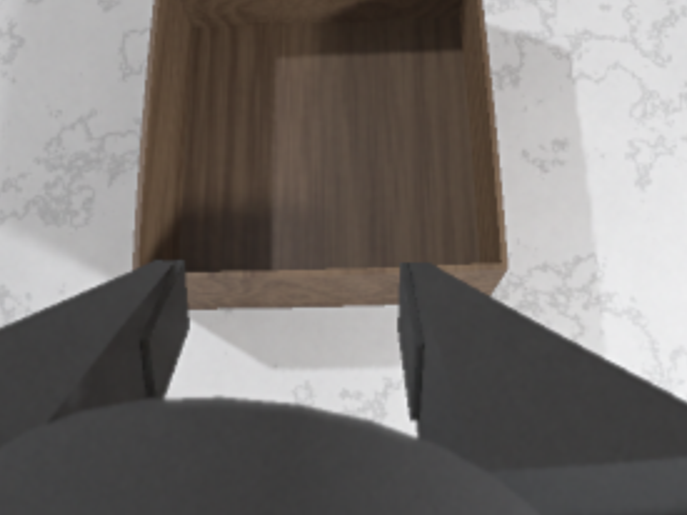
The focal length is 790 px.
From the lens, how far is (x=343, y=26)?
0.455m

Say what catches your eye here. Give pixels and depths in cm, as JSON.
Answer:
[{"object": "bin", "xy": [318, 126], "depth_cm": 44.0}]

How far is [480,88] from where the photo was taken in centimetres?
38.2

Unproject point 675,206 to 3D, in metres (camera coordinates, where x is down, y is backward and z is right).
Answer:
(-0.027, -0.422, 0.188)

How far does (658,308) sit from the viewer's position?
409mm

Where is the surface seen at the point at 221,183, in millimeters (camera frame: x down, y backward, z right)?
(-41, -435, -68)

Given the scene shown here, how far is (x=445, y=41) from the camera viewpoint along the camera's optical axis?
45.0 centimetres

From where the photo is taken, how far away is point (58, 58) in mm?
464

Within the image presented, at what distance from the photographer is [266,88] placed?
0.448 m

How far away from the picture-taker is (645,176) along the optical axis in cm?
42.7

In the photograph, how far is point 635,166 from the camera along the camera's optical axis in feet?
1.406
